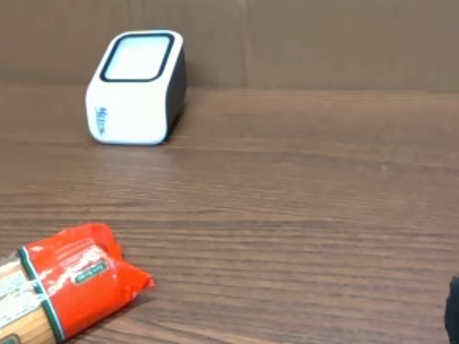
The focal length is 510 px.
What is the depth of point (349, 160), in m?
0.476
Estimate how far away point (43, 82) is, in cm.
77.2
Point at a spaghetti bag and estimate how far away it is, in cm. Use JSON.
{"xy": [49, 289], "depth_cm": 31.5}
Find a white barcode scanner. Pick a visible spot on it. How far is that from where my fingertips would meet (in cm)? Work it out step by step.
Where the fingertips would meet: at (204, 293), depth ≈ 9.5 cm
White barcode scanner: at (138, 82), depth ≈ 53.8 cm
Ahead = object depth - fingertip depth = 53.8 - 9.5 = 44.3 cm
Right of the fingertips ≈ -7.0 cm
Down from the fingertips ≈ -5.8 cm
Straight-line distance = sqrt(ahead^2 + right^2 + down^2) = sqrt(44.3^2 + (-7.0)^2 + (-5.8)^2) = 45.2 cm
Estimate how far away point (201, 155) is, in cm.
51.4
